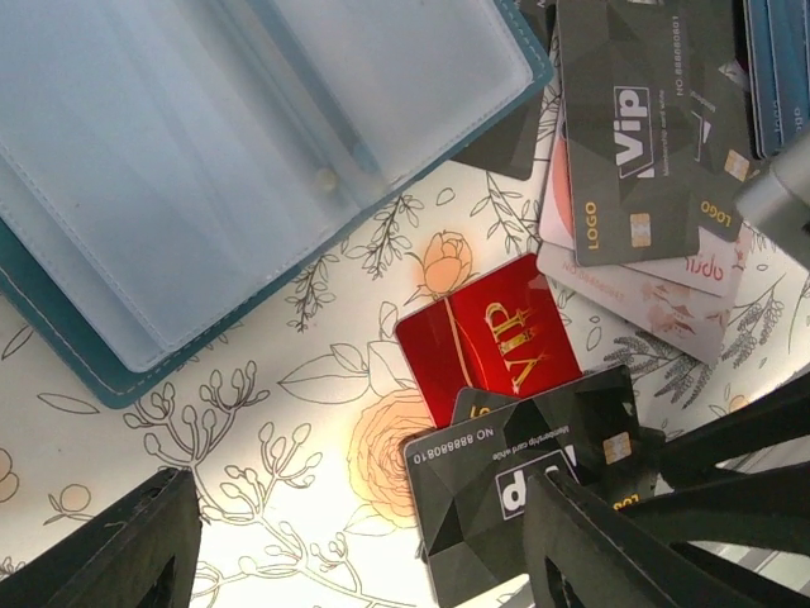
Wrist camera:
Operator: The red card located at 484,341 is the target. Which way does the card holder located at 179,136 have to move in the image to reach it, right or left?
[1] right
[2] left
Robot: [1] right
Operator: Which way must the black card located at 499,152 move, left or right in the image, to line up with the gripper?
[1] right
[2] left
Robot: [2] left
Operator: With respect to the picture, does the card holder located at 179,136 head down or up to reach the red card located at 484,341?
[1] down
[2] up
Robot: [1] down
